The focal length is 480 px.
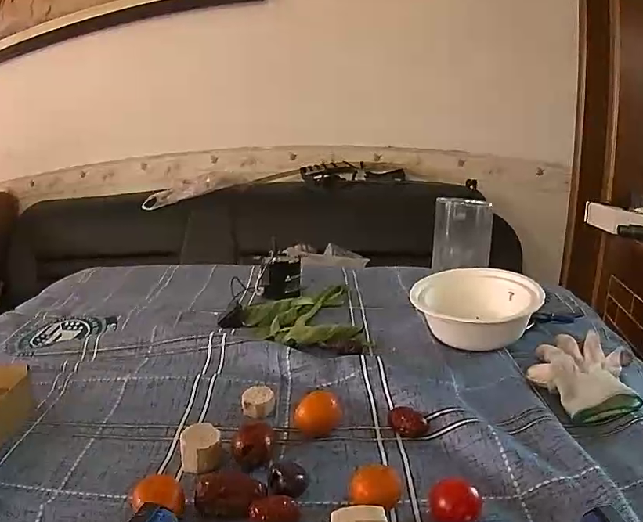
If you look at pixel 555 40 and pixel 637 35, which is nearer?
pixel 637 35

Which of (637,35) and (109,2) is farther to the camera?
(109,2)

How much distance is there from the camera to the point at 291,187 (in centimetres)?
158.1

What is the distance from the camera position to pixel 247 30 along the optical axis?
5.446ft

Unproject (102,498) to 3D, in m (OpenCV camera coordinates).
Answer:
(-0.148, 0.144, 0.262)

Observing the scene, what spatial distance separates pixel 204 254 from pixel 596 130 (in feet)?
4.186

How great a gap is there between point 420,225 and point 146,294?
3.198 feet

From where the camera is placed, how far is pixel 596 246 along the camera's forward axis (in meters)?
1.228

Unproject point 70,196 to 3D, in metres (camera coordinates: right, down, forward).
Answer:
(-1.058, -0.319, 1.837)

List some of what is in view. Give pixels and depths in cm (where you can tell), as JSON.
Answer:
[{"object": "white glove", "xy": [586, 376], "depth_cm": 37.4}, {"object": "white bowl", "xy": [478, 305], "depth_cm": 55.6}, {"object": "red tomato", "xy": [454, 502], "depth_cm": 23.4}, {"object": "clear jar", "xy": [462, 233]}]

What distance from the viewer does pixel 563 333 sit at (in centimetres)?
52.0

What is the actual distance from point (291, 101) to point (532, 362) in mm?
1452

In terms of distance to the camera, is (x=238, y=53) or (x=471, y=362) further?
(x=238, y=53)

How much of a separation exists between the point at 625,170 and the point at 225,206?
1195 millimetres

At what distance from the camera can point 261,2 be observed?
1635 millimetres

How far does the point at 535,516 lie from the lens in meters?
0.239

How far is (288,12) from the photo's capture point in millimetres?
1632

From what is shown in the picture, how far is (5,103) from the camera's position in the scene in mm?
1801
